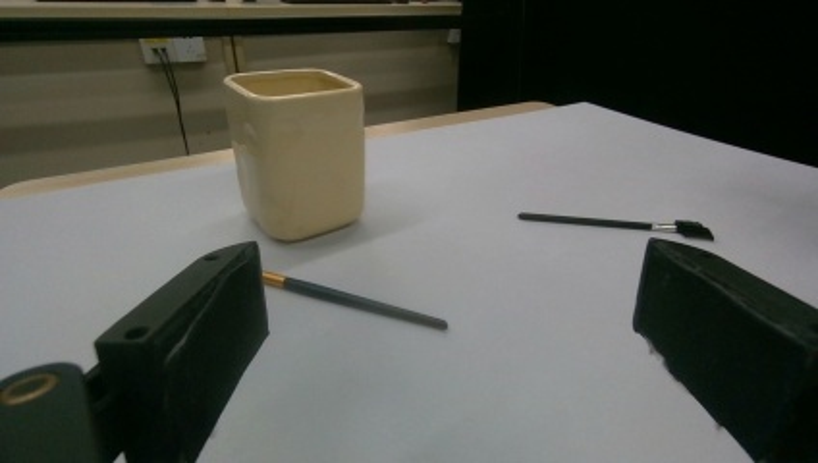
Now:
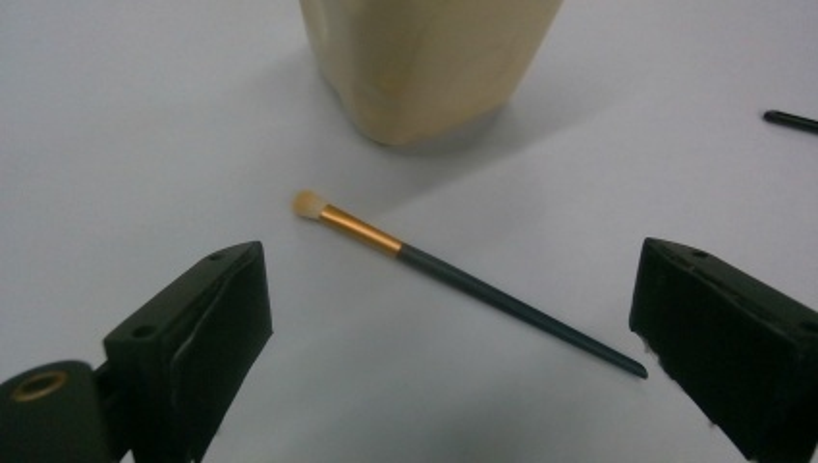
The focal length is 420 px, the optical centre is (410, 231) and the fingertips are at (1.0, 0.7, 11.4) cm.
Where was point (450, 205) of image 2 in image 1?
[323, 264]
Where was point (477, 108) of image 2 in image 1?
[337, 216]
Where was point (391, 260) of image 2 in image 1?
[279, 288]
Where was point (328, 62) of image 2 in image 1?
[251, 200]
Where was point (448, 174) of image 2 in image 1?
[323, 252]
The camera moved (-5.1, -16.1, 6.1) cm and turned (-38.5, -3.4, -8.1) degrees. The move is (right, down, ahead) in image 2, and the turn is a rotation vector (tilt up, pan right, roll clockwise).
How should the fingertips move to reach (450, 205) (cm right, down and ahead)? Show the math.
Same point in image 1: (323, 264)
Lens distortion: small
Without the rotation = (323, 264) rotated by (38.5, 3.4, 8.1) degrees = (353, -65)
Parallax in y = -65 - 205 = -270 px
Pixels from centre = -65 - 231 = -296 px
Depth = (focal length × move down - pixels from centre × move ahead) / parallax = (420 × (-16.1) - (-296) × 6.1) / (-270) = (-6762 - (-1805.6)) / (-270) = -4956.4 / (-270) = 18.4 cm
Right of the camera = (x - centre x) × depth / focal length = (450 - 410) × 18.4 / 420 = 1.8 cm
Down from the camera = (y - centre y) × depth / focal length = (205 - 231) × 18.4 / 420 = -1.1 cm
Offset = (right, down, depth) - fingertips = (1.8, -1.1, 18.4) - (1.0, 0.7, 11.4) = (0.8, -1.8, 7.0) cm
Between the fingers? no
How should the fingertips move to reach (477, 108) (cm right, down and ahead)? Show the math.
Same point in image 1: (337, 216)
Lens distortion: small
Without the rotation = (337, 216) rotated by (38.5, 3.4, 8.1) degrees = (373, -139)
Parallax in y = -139 - 108 = -247 px
Pixels from centre = -139 - 231 = -370 px
Depth = (focal length × move down - pixels from centre × move ahead) / parallax = (420 × (-16.1) - (-370) × 6.1) / (-247) = (-6762 - (-2257)) / (-247) = -4505 / (-247) = 18.2 cm
Right of the camera = (x - centre x) × depth / focal length = (477 - 410) × 18.2 / 420 = 2.9 cm
Down from the camera = (y - centre y) × depth / focal length = (108 - 231) × 18.2 / 420 = -5.3 cm
Offset = (right, down, depth) - fingertips = (2.9, -5.3, 18.2) - (1.0, 0.7, 11.4) = (1.9, -6.0, 6.8) cm
Between the fingers? no
